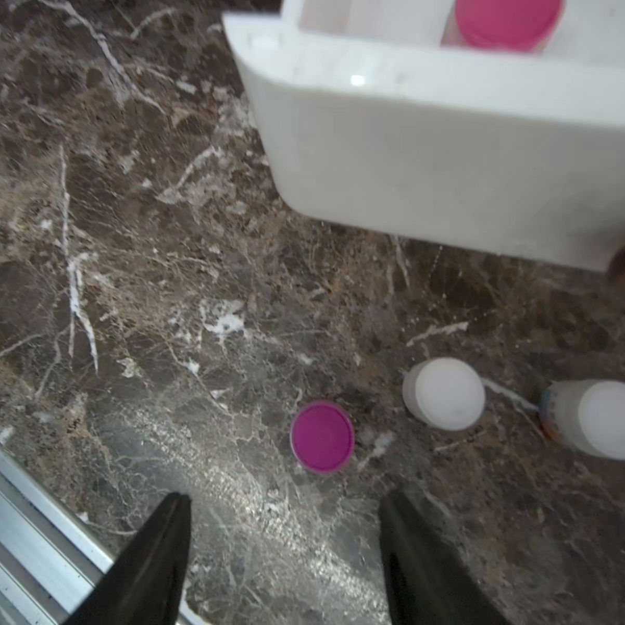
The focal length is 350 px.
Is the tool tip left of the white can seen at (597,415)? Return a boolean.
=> true
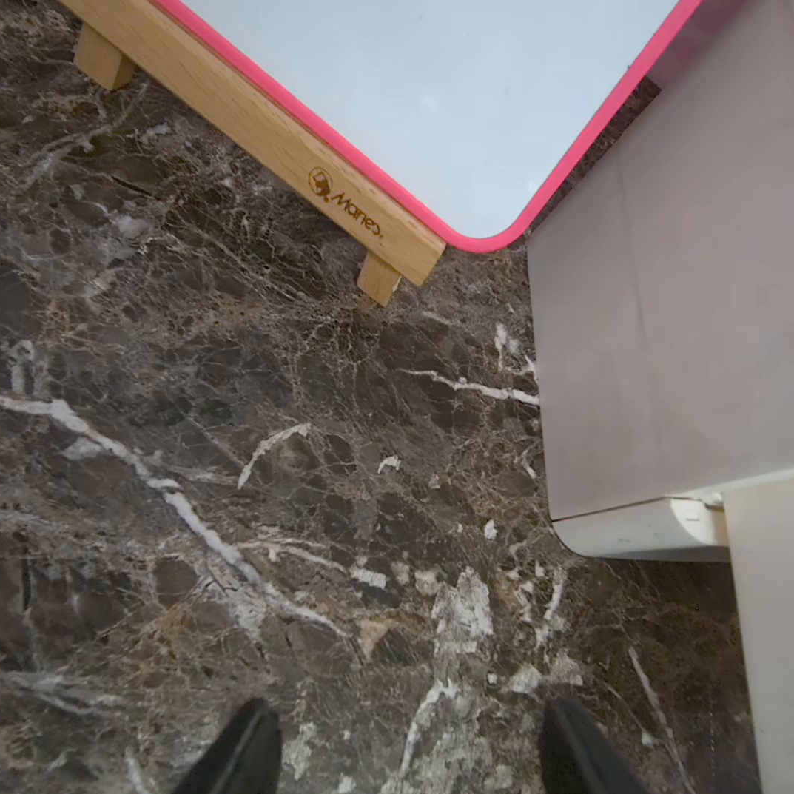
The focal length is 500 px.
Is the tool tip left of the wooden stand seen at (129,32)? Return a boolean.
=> false
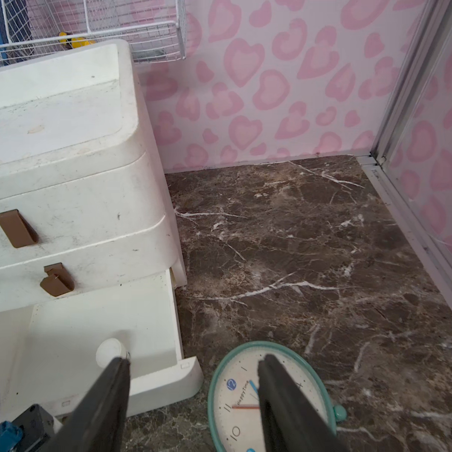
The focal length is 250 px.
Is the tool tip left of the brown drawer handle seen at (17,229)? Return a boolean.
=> false
